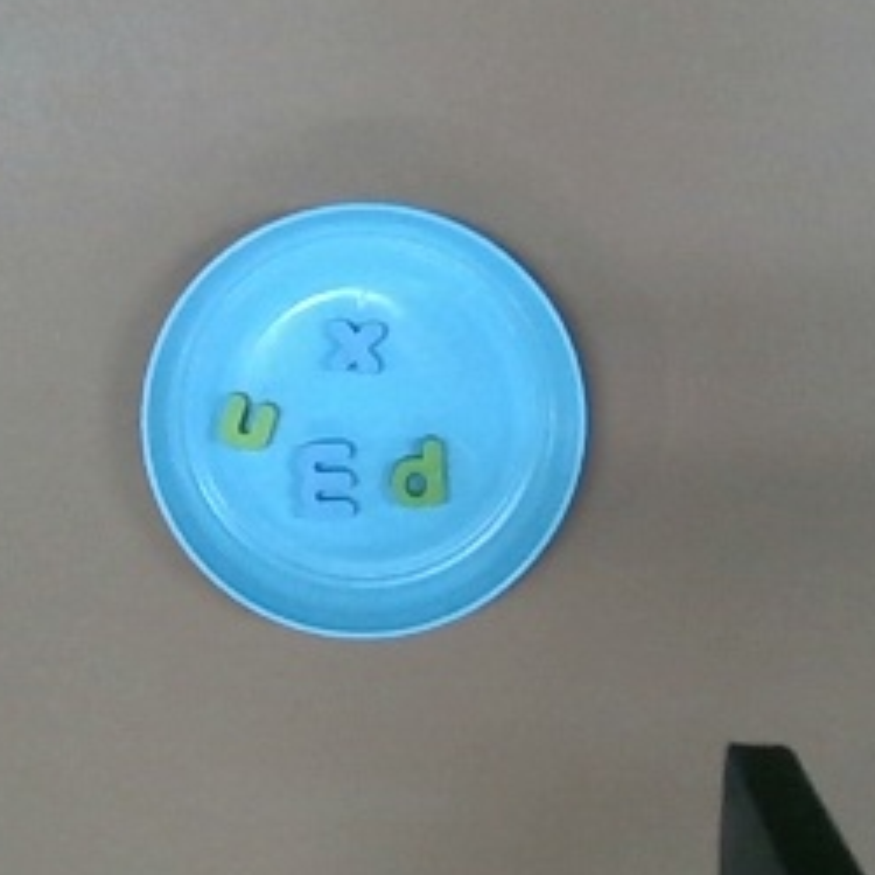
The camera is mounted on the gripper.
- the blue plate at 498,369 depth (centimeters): 62.9
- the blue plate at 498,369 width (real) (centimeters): 20.1
